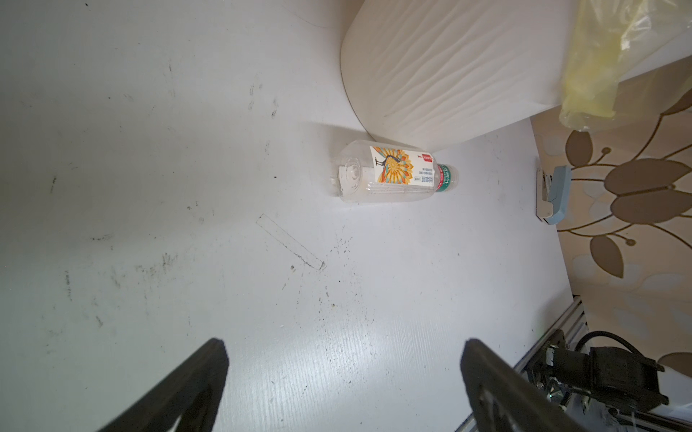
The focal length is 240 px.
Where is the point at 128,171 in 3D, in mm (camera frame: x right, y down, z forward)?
(-174, -33, 194)

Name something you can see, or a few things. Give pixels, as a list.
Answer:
- green neck band [444,178]

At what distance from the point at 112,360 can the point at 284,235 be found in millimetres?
152

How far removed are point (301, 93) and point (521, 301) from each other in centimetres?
56.9

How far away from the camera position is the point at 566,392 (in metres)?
0.540

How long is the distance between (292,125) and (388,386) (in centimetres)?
31.7

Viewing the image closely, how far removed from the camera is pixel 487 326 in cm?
43.1

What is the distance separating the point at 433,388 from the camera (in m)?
0.336

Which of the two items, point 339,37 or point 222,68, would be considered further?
point 339,37

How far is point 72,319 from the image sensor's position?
165mm

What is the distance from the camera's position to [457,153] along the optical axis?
1.528 feet

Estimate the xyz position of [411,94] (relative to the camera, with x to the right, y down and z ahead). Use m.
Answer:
(0.074, -0.128, 0.269)

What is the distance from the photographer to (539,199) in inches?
24.97

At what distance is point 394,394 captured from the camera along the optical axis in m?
0.299

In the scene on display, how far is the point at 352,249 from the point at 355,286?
0.041m

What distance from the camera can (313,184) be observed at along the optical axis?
0.929 feet

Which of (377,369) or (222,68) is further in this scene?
(377,369)

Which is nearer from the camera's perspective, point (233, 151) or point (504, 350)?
point (233, 151)
